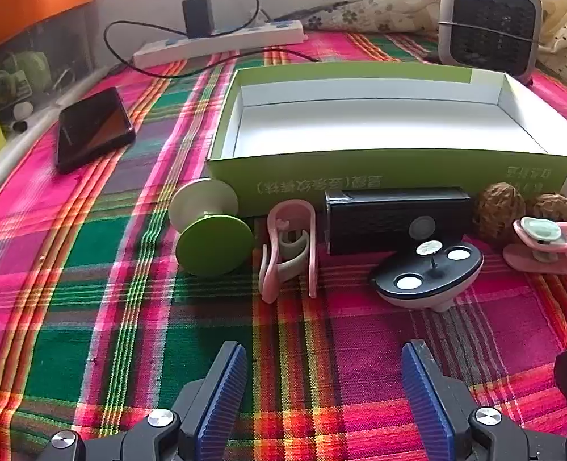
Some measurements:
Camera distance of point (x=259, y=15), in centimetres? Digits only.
52.5
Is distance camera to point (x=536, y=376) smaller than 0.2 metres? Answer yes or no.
Yes.
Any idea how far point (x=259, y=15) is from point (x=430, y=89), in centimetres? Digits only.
39.7
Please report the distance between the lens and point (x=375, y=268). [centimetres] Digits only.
13.9
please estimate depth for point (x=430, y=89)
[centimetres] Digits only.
27.0
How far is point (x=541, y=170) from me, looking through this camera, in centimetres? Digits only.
15.6
